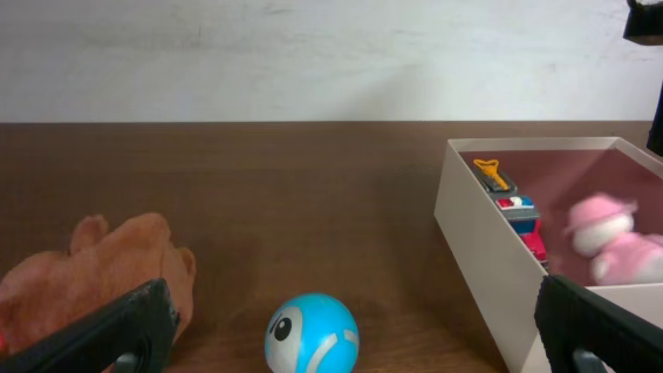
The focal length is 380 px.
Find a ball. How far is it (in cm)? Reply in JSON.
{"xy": [313, 332], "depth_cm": 21.9}
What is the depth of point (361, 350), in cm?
27.2
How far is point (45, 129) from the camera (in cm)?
53.9
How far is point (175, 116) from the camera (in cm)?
58.3
